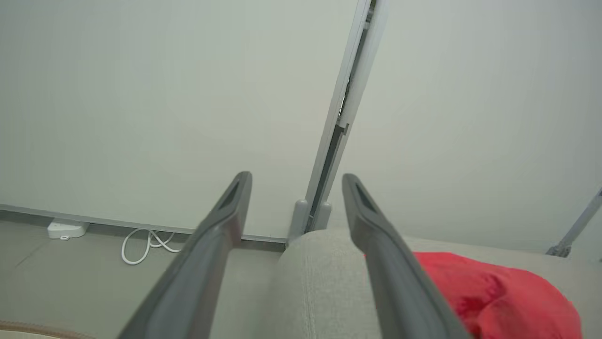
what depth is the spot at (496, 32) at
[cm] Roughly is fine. 58
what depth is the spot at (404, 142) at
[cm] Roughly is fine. 68
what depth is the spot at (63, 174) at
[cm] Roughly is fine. 61
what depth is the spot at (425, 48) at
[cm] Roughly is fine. 58
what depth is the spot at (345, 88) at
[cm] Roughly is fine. 61
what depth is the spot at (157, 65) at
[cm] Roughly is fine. 53
